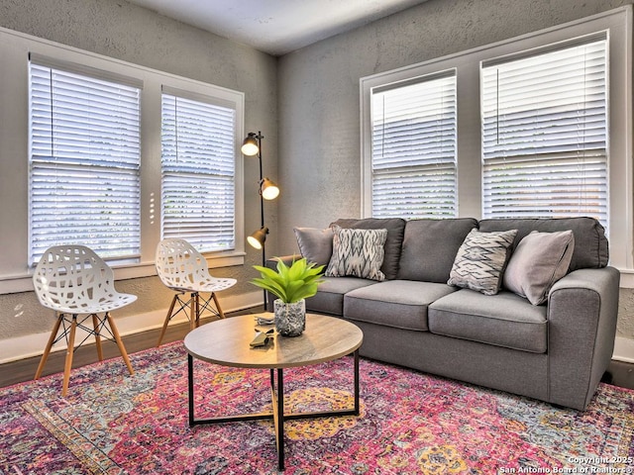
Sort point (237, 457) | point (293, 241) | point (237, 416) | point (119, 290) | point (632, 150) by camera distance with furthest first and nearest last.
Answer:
point (293, 241) > point (119, 290) > point (632, 150) > point (237, 416) > point (237, 457)

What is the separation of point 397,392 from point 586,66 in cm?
256

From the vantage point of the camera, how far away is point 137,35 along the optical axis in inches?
143

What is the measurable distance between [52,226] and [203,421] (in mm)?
2065

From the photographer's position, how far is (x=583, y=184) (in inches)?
115

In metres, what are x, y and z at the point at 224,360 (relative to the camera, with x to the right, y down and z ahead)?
(-0.37, 0.50, 1.69)

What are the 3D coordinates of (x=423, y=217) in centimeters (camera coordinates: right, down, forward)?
(95, -18, 373)

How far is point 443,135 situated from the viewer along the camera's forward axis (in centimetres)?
361

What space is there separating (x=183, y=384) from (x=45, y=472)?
0.90 metres

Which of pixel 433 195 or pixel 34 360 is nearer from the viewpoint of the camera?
pixel 34 360

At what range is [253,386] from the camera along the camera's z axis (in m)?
2.44

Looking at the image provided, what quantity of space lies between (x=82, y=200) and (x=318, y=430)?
2581 mm

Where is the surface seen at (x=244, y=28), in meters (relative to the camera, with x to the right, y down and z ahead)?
(-0.72, -2.08, 4.13)

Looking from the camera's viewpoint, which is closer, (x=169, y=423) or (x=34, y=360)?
(x=169, y=423)

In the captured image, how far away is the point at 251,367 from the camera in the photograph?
1635 millimetres

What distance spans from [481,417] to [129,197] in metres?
3.13

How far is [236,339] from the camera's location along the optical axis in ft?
6.42

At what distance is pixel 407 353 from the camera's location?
2633mm

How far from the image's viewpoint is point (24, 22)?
2984 mm

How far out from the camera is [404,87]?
3846 millimetres

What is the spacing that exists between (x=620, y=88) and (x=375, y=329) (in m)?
2.28

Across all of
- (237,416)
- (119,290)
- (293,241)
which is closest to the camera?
(237,416)

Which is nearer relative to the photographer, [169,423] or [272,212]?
[169,423]
